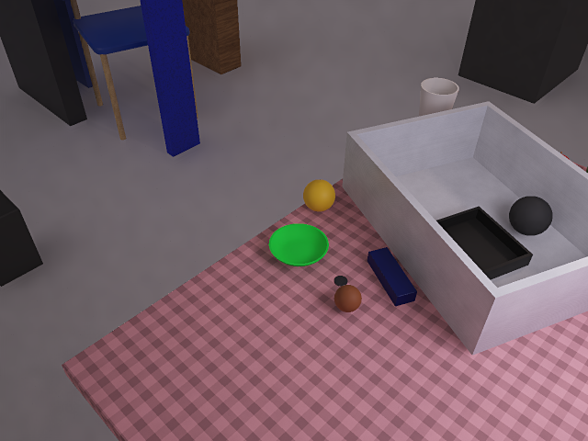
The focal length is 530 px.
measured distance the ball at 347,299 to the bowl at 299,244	16 cm
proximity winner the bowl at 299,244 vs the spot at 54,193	the bowl at 299,244
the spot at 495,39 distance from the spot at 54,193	235 cm
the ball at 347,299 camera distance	74 cm
